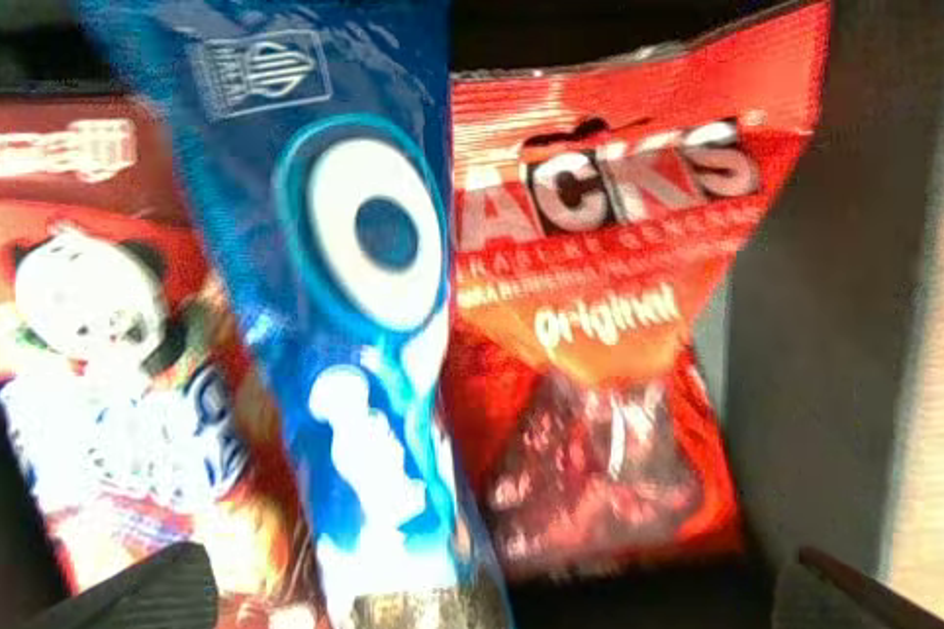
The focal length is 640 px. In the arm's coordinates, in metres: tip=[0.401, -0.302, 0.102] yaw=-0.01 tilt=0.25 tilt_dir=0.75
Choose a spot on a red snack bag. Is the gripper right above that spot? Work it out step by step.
Red snack bag: pixel (621, 353)
Where the gripper would land: (461, 501)
Offset right in the picture: about 0.037 m
Offset up in the picture: about 0.021 m
Picture right, in the arm's axes = (cos(yaw), sin(yaw)) = (cos(-0.01), sin(-0.01)) = (1.000, -0.010)
Picture up, in the arm's axes = (-sin(yaw), cos(yaw)) = (0.010, 1.000)
Move = offset right * picture right + offset up * picture up = 0.037 * (1.000, -0.010) + 0.021 * (0.010, 1.000) = (0.037, 0.021) m
New position = tip + move = (0.401, -0.302) + (0.037, 0.021) = (0.438, -0.281) m
Distance to move = sqrt(0.037^2 + 0.021^2) = 0.043 m
Lined up (within 0.02 m)? 0.043 >= 0.02, so no
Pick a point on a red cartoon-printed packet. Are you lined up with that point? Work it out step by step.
Red cartoon-printed packet: pixel (36, 353)
Where the gripper would land: (461, 501)
Offset right in the picture: about -0.079 m
Offset up in the picture: about 0.024 m
Picture right, in the arm's axes = (cos(yaw), sin(yaw)) = (cos(-0.01), sin(-0.01)) = (1.000, -0.010)
Picture up, in the arm's axes = (-sin(yaw), cos(yaw)) = (0.010, 1.000)
Move = offset right * picture right + offset up * picture up = -0.079 * (1.000, -0.010) + 0.024 * (0.010, 1.000) = (-0.079, 0.025) m
New position = tip + move = (0.401, -0.302) + (-0.079, 0.025) = (0.322, -0.277) m
Distance to move = sqrt((-0.079)^2 + 0.025^2) = 0.083 m
Lined up (within 0.02 m)? 0.083 >= 0.02, so no
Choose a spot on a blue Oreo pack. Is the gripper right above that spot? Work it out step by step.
Blue Oreo pack: pixel (367, 336)
Where the gripper would land: (461, 501)
Offset right in the picture: about -0.016 m
Offset up in the picture: about 0.034 m
Picture right, in the arm's axes = (cos(yaw), sin(yaw)) = (cos(-0.01), sin(-0.01)) = (1.000, -0.010)
Picture up, in the arm's axes = (-sin(yaw), cos(yaw)) = (0.010, 1.000)
Move = offset right * picture right + offset up * picture up = -0.016 * (1.000, -0.010) + 0.034 * (0.010, 1.000) = (-0.016, 0.034) m
New position = tip + move = (0.401, -0.302) + (-0.016, 0.034) = (0.385, -0.268) m
Distance to move = sqrt((-0.016)^2 + 0.034^2) = 0.038 m
Lined up (within 0.02 m)? 0.038 >= 0.02, so no
